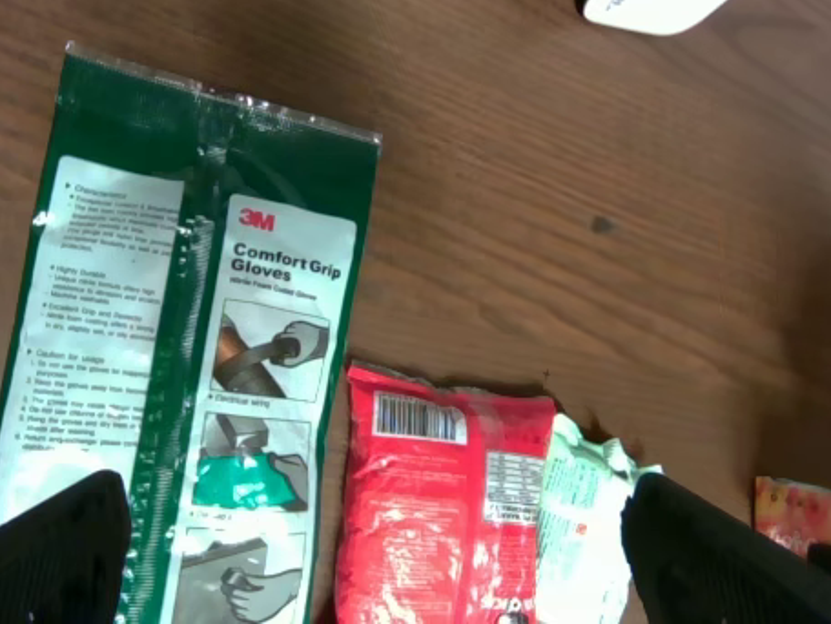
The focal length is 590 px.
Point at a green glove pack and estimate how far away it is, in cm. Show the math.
Location: (199, 221)
Edges: (16, 317), (337, 378)
Apparent size = √((337 - 16)² + (378 - 317)²) = 327 px
Real size ≈ 13.2 cm
Distance from the camera = focal length × real size / apparent size = 590 × 13.2 / 327 = 23.8 cm
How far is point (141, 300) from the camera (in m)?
0.241
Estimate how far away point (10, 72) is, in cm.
24.3
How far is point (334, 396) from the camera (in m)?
0.275
